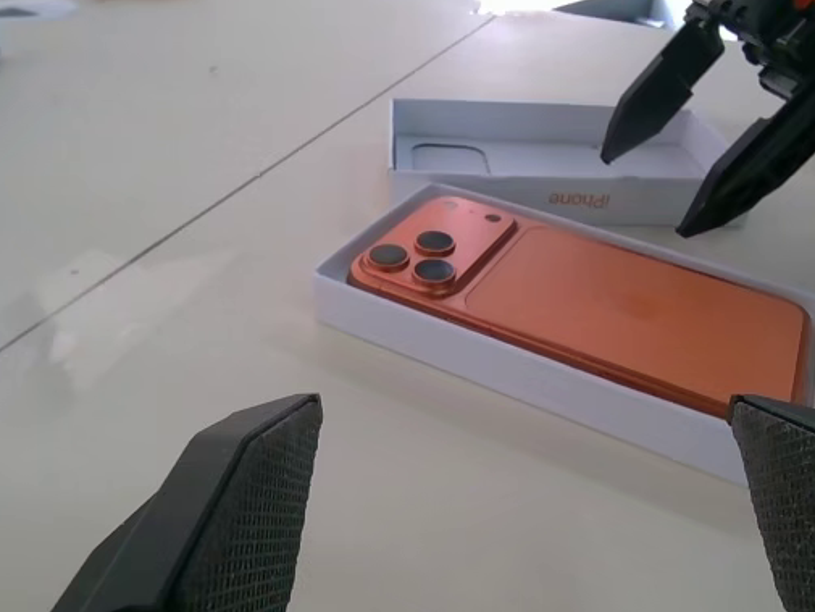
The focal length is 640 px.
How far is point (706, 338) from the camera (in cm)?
21.0
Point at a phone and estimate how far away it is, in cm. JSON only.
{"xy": [694, 339], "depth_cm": 20.9}
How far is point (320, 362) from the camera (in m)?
0.224
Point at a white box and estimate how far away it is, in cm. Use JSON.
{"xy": [694, 438], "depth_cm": 19.0}
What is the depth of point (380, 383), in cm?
21.8
